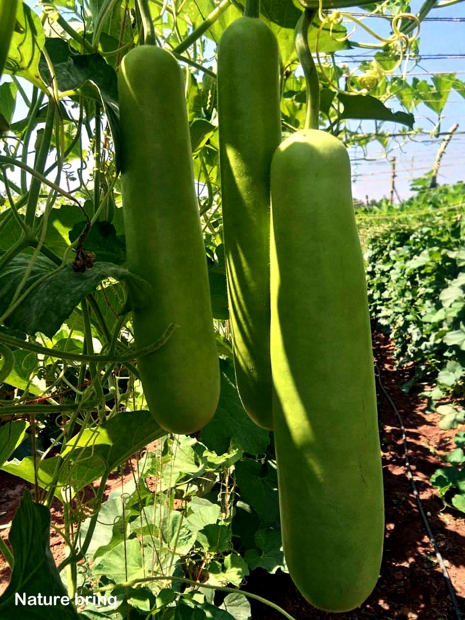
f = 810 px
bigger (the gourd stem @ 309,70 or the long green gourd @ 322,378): The long green gourd.
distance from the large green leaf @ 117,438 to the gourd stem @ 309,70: 50.2 cm.
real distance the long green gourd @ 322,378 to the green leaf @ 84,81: 34.3 cm.
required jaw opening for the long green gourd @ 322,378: 7.8 cm.
